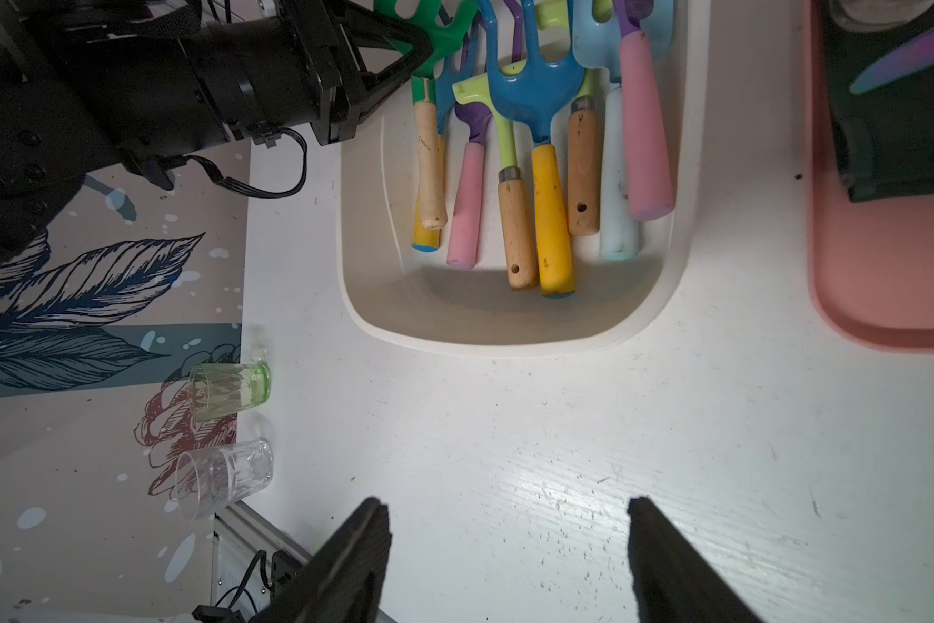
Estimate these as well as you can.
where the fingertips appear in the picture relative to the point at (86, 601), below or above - Above.
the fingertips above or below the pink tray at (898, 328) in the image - Below.
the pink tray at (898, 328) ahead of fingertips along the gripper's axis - 98 mm.
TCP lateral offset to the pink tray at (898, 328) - 202 mm right.
